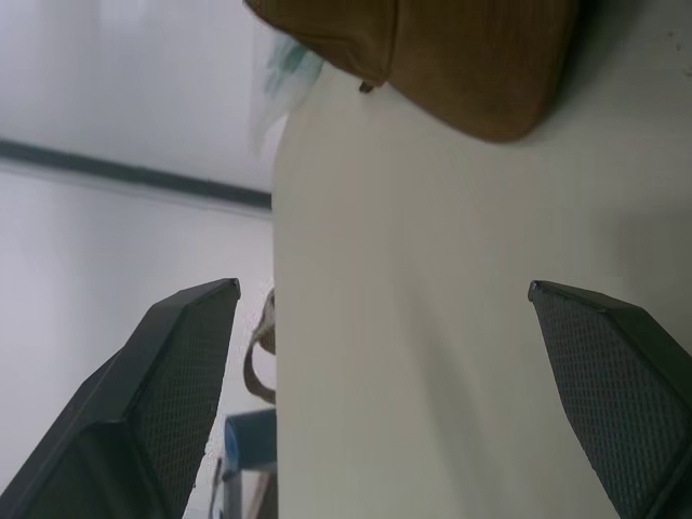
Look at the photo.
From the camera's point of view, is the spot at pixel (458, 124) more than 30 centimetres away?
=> no
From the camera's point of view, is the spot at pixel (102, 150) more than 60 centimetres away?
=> yes
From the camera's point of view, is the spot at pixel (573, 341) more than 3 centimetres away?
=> yes
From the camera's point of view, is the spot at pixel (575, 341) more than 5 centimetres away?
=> yes
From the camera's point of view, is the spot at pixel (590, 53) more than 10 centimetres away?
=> yes
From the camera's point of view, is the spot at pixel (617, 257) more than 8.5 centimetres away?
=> yes
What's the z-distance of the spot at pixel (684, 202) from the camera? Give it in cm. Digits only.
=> 9
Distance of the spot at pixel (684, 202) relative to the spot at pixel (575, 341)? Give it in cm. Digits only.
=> 4
